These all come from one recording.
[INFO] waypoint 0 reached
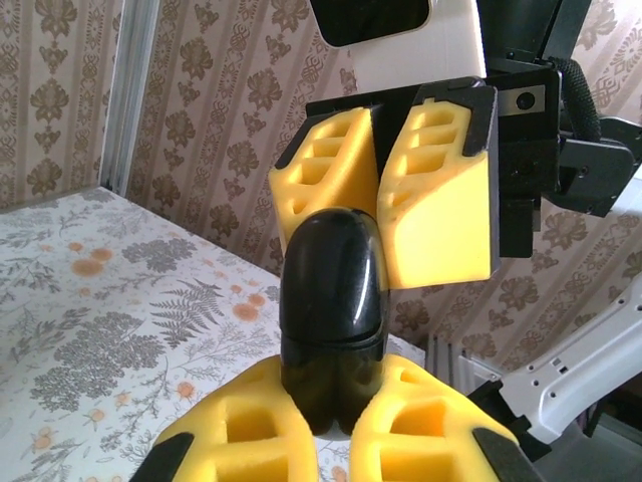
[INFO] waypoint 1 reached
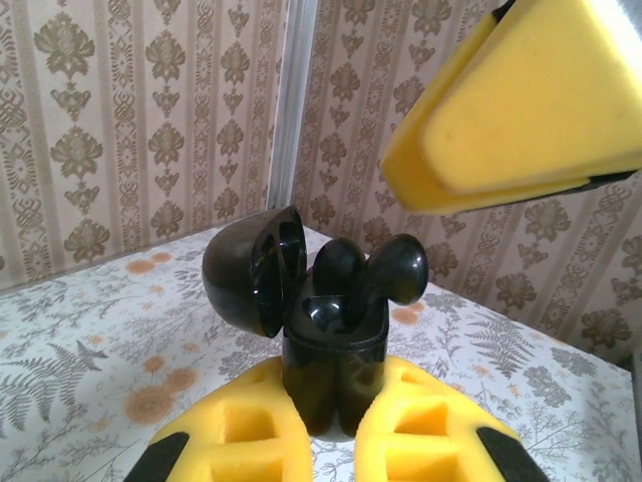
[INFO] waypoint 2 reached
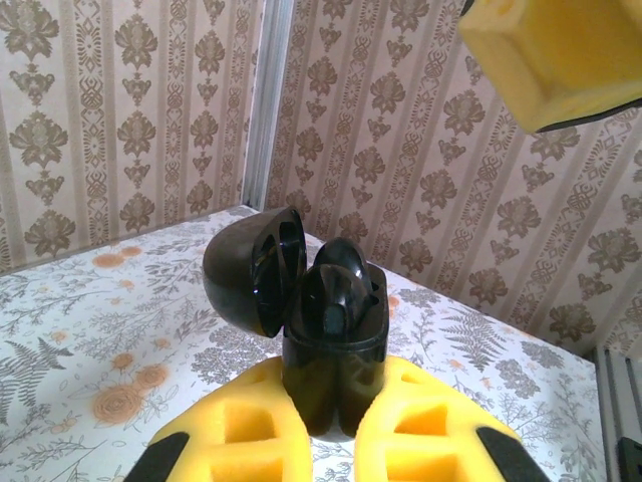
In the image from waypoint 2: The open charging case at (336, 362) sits 0.066 m from the camera.
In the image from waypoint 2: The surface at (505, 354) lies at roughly 0.560 m from the camera.
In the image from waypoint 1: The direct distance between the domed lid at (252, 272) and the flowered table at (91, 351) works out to 0.455 m.
